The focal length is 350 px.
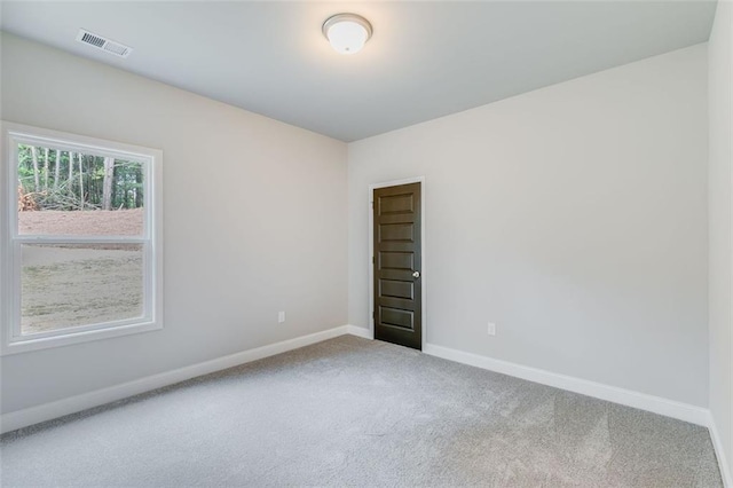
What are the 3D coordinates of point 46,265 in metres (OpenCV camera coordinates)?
(-2.46, 0.16, 2.67)

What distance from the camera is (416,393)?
3.04m

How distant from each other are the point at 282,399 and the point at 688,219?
3461 mm

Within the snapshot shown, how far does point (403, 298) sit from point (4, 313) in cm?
359

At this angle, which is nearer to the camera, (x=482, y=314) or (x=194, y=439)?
(x=194, y=439)

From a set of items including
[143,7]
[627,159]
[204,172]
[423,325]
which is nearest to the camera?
[143,7]

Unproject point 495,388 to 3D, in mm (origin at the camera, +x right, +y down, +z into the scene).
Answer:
(1163, 1307, 3137)

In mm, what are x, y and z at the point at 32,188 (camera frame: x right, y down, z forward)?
(-2523, -420, 2627)

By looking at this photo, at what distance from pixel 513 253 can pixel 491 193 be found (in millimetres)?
674

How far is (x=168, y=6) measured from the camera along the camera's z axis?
2170mm

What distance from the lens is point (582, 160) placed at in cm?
306

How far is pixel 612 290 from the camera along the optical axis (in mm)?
2912

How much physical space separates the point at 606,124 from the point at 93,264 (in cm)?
447

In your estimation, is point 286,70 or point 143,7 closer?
point 143,7

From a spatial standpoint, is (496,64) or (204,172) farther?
(204,172)

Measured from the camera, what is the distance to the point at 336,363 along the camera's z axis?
3.78m

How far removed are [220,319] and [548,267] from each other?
330 centimetres

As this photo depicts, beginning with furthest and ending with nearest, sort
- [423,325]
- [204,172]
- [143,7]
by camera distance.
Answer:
[423,325] → [204,172] → [143,7]

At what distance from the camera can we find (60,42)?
2574mm

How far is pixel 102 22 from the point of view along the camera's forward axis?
2.33m

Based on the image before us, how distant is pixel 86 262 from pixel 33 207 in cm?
53

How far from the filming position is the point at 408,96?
347 centimetres

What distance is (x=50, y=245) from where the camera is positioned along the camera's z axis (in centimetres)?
269
